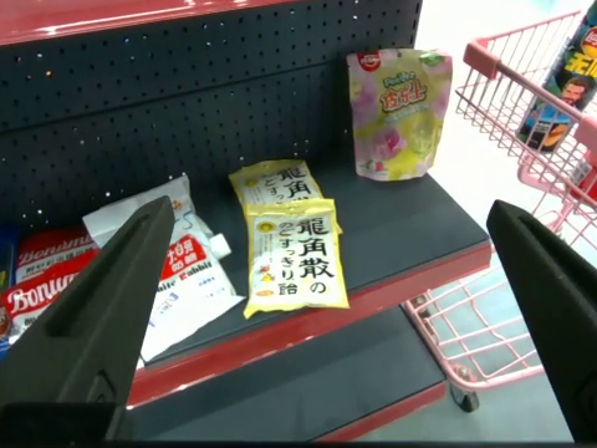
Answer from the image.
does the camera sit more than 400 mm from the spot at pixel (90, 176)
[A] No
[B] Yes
B

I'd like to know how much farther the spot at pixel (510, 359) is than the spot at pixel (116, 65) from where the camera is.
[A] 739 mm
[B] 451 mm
B

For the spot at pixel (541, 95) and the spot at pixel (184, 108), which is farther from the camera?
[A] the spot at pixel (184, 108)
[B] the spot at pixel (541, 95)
A

